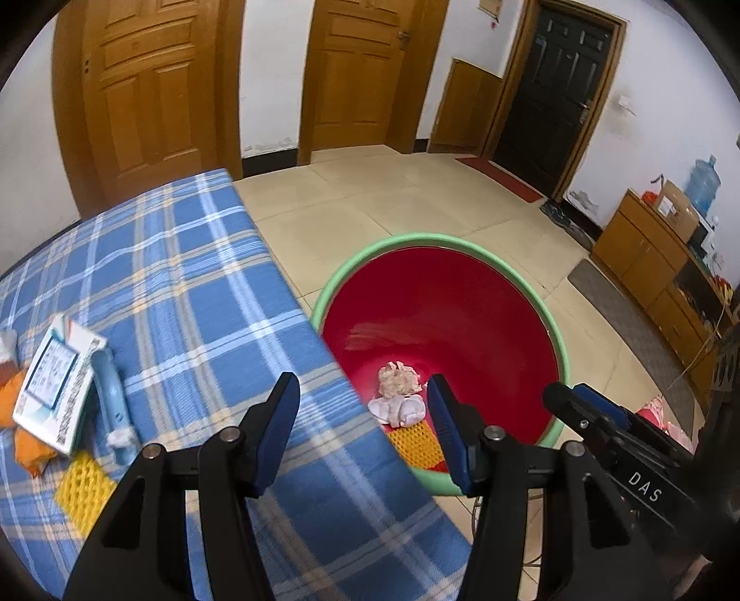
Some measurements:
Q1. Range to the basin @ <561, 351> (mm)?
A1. 220

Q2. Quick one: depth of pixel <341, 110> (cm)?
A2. 160.8

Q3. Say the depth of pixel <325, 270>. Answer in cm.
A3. 102.2

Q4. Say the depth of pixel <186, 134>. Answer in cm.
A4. 112.8

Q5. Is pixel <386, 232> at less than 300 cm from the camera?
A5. yes

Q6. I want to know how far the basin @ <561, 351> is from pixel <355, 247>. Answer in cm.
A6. 98.1

